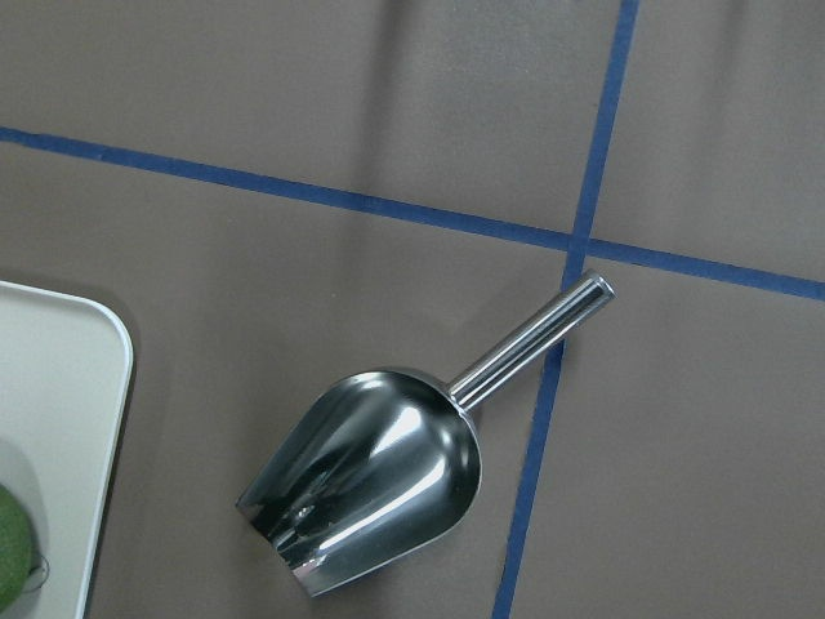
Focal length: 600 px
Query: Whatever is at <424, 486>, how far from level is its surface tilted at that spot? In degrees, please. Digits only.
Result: 7
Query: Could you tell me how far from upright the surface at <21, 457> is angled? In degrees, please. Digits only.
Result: 90
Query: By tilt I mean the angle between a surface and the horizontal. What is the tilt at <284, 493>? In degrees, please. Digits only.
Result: 22
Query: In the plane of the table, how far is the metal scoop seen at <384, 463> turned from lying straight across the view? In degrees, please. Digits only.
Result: 43
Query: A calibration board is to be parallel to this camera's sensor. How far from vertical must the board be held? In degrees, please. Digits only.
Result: 86
